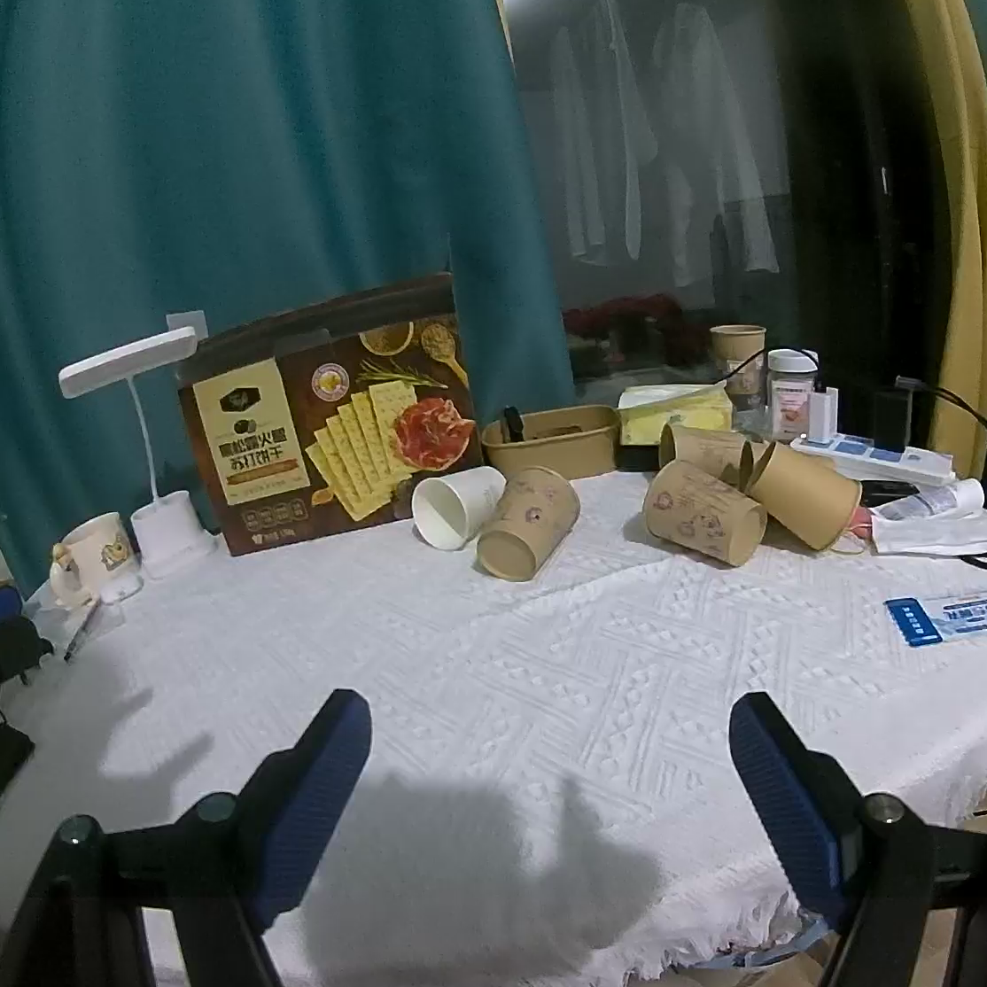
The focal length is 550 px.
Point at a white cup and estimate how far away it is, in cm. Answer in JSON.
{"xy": [457, 507], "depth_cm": 51.2}
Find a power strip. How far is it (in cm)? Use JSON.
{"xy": [876, 455], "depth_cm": 50.5}
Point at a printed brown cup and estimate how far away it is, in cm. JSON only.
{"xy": [528, 524], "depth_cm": 43.6}
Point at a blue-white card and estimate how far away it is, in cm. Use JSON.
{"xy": [960, 617], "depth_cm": 30.9}
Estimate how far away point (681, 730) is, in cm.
28.9
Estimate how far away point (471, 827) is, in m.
0.250
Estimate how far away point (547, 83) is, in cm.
76.0
